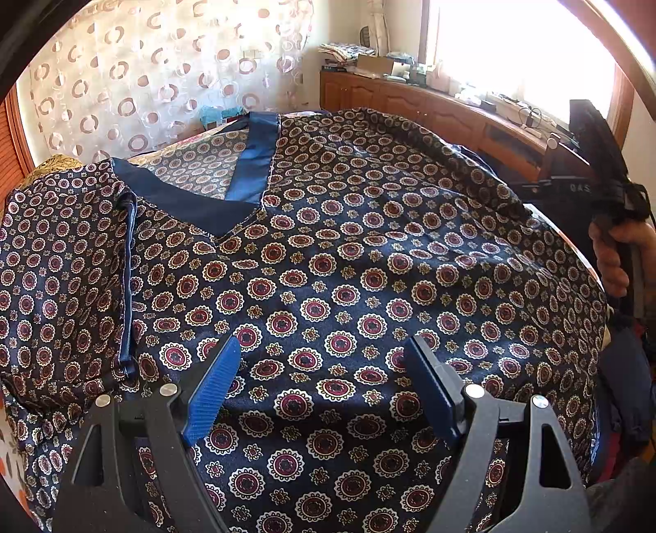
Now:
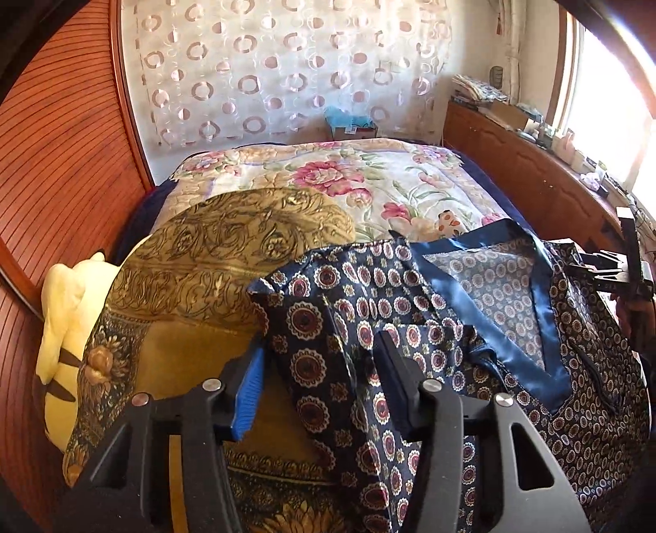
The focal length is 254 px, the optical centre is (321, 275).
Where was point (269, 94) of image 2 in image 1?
[145, 111]
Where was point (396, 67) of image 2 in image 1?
[259, 53]
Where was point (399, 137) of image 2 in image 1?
hidden
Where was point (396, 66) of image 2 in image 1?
[259, 52]
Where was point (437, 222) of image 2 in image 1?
hidden
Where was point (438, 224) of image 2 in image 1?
hidden
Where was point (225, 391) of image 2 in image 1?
on the gripper
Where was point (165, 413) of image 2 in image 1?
on the gripper
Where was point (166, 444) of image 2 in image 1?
on the gripper
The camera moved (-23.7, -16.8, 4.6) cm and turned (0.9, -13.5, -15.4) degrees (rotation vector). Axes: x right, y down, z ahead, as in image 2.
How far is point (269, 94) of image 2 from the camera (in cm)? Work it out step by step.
Same point in image 1: (145, 111)
Lens distortion: too large to triangulate
Estimated depth ≈ 136.8 cm
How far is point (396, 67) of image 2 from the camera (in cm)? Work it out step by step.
Same point in image 1: (259, 53)
Lens distortion: too large to triangulate
Estimated depth ≈ 128.5 cm
